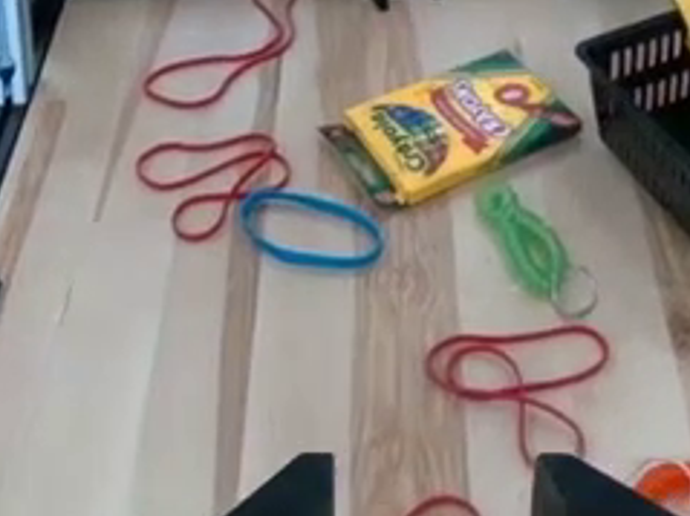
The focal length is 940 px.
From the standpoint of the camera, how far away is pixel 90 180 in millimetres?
493

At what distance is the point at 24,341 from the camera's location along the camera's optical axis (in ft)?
1.39

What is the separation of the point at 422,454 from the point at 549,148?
0.612 ft

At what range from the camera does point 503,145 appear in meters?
0.47

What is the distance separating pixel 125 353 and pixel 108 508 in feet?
0.25

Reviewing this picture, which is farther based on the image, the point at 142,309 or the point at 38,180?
the point at 38,180

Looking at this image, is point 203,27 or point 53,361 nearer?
point 53,361

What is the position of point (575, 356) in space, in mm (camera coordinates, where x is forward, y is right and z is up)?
(392, 97, -41)

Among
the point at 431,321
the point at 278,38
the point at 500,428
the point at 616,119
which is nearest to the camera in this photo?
the point at 500,428

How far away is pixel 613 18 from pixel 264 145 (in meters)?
0.21

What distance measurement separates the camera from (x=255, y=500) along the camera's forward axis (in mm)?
89

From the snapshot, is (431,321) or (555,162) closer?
(431,321)

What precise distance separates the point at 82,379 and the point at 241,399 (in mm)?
72

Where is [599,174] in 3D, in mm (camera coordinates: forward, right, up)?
(462, 124, 40)

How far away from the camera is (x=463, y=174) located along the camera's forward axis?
461mm

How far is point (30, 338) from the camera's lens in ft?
1.39

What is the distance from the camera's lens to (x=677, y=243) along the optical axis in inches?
16.87

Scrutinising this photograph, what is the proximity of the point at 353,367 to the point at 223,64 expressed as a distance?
0.752 feet

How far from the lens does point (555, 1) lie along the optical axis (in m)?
0.56

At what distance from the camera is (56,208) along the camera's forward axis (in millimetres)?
480

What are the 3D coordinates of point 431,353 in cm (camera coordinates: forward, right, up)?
(39.8, 3.7, -4.1)

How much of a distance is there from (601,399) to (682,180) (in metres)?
0.10

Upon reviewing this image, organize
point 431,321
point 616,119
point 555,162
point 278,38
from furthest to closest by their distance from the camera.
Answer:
point 278,38 → point 555,162 → point 616,119 → point 431,321
